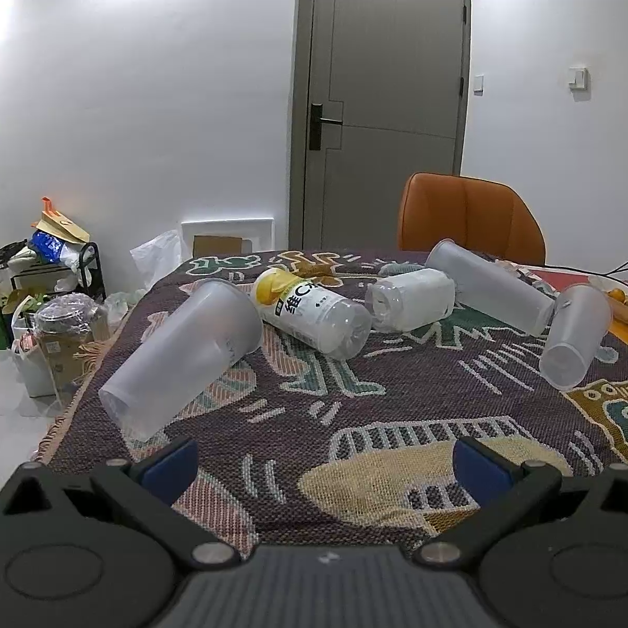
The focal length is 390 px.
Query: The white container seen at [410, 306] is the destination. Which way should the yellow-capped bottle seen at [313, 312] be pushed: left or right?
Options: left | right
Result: right
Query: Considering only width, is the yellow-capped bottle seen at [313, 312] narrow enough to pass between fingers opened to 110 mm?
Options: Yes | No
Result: Yes
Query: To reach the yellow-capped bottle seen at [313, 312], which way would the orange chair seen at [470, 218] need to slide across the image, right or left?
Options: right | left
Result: left
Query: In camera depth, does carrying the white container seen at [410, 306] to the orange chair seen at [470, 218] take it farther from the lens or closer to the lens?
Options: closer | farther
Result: farther
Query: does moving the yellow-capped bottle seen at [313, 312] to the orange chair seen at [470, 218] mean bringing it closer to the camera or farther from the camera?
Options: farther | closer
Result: farther
